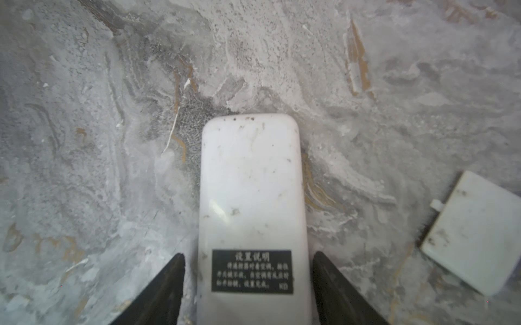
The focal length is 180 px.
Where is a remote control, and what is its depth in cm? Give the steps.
Location: (250, 197)
Edges: (199, 219), (305, 219)
Apparent span = 305 − 199 = 106 px
Actual span ≈ 5.2 cm
Distance = focal length × actual span ÷ apparent span = 180 × 5.2 ÷ 106 = 8.8 cm
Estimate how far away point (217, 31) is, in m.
0.13
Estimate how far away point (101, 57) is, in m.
0.14
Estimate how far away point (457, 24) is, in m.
0.12
